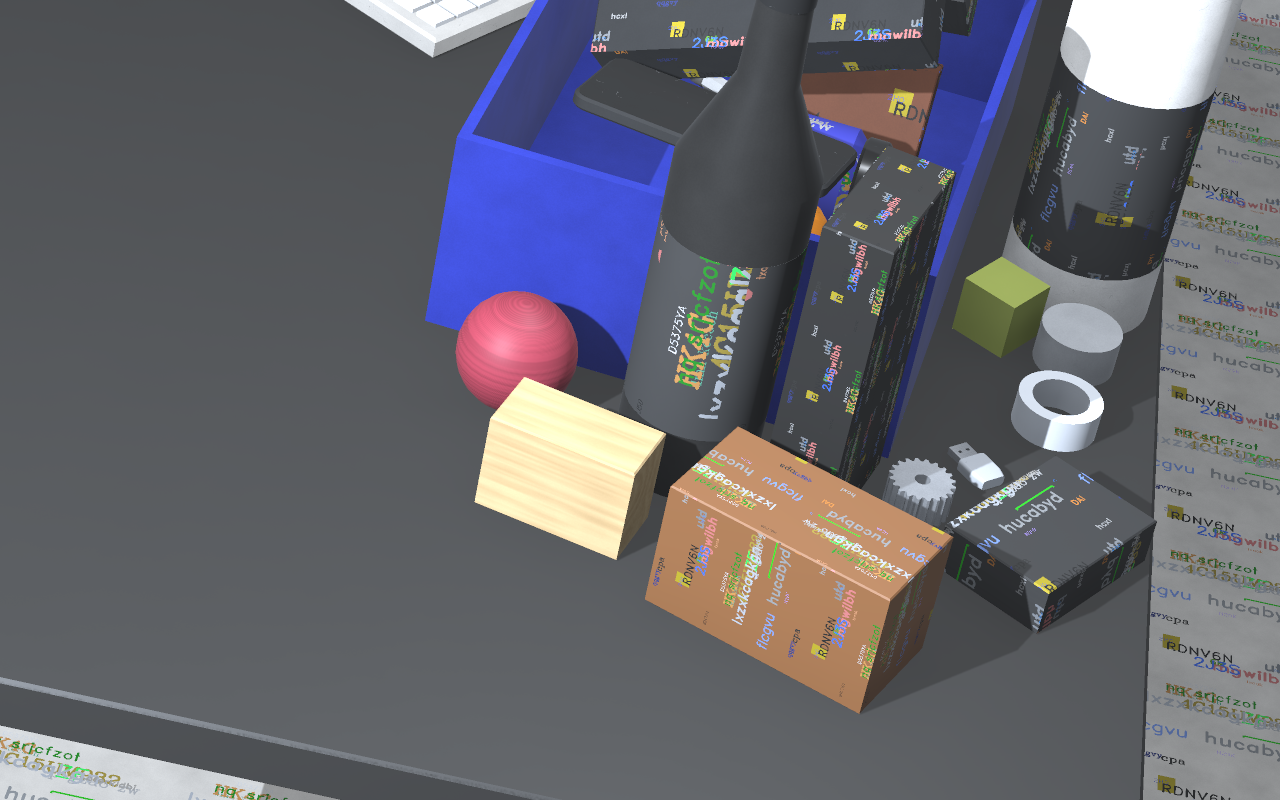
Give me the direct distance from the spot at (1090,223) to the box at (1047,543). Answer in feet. 0.8 feet
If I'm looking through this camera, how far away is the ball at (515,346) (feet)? 6.7 feet
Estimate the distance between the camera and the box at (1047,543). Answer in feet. 6.7 feet
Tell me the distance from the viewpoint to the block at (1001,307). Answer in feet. 7.2 feet
